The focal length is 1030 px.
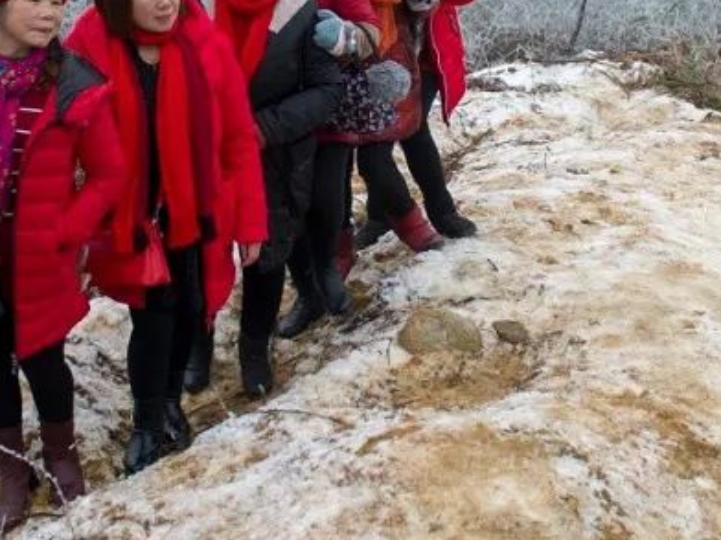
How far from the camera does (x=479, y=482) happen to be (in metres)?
2.64

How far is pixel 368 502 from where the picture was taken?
2.58 metres

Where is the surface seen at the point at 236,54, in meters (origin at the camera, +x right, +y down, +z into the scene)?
(-0.38, -0.67, 3.11)

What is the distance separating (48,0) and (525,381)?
187cm

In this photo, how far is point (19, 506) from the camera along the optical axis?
291 cm

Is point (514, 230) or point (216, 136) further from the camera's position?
point (514, 230)

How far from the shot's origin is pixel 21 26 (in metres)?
2.40

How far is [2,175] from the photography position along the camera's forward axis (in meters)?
2.50

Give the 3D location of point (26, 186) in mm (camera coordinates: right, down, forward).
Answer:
(-836, -209, 2511)

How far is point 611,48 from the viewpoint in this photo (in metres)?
11.0

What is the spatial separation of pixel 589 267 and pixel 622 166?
1.53m

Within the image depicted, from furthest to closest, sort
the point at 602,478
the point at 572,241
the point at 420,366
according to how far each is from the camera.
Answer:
the point at 572,241, the point at 420,366, the point at 602,478

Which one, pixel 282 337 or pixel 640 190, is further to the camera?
pixel 640 190

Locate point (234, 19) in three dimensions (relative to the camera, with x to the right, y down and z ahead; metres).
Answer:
(-0.39, -0.78, 3.10)

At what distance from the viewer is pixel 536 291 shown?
3.88 meters

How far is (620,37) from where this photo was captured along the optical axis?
13.8 metres

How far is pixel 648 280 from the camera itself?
3886 millimetres

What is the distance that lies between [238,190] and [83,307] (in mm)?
556

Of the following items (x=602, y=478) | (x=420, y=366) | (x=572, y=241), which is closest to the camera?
(x=602, y=478)

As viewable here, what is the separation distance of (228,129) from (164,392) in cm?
84

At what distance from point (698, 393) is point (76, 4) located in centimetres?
851

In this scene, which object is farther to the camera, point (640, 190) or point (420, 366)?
point (640, 190)

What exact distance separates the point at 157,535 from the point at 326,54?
5.04 ft
